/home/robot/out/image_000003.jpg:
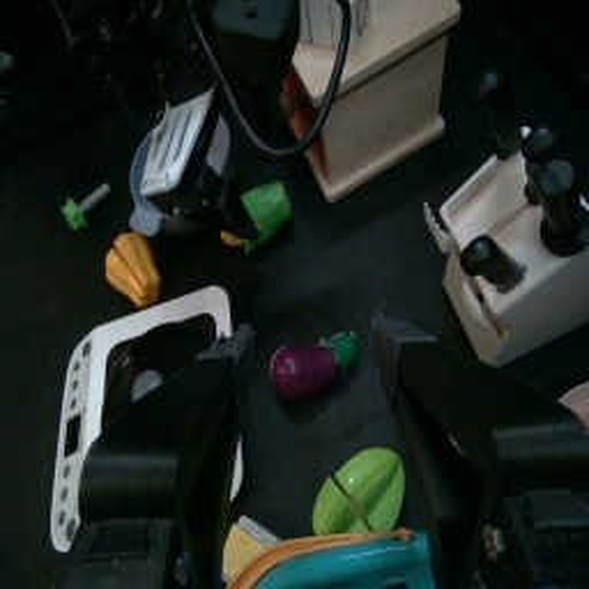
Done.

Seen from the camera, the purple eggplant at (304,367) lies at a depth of 0.306 meters.
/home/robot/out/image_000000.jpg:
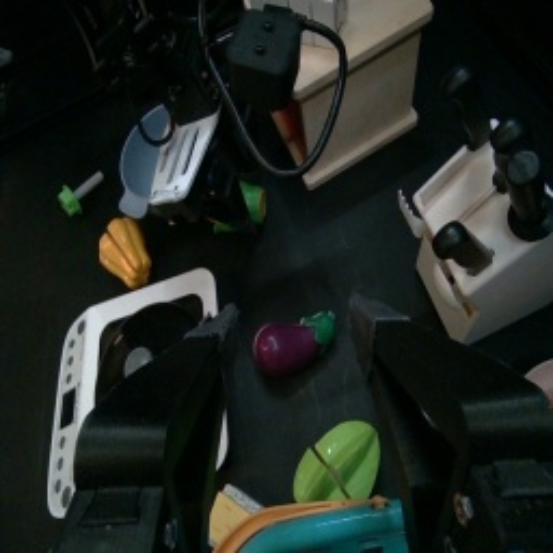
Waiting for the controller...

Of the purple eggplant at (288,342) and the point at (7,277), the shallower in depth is the purple eggplant at (288,342).
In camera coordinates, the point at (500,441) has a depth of 0.071 meters.
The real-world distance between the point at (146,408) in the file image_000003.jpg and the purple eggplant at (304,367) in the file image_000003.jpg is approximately 0.226 meters.
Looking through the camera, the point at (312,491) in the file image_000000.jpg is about 0.254 meters away.
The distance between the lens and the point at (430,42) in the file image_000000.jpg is 0.473 meters.
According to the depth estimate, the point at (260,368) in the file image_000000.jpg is 0.331 meters from the camera.
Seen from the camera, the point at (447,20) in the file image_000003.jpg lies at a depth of 0.324 meters.
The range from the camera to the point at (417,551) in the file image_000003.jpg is 0.160 meters.
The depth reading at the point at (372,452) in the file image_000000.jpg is 0.265 meters.
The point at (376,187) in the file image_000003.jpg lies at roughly 0.404 meters from the camera.
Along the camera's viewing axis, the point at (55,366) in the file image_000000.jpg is 0.371 meters out.
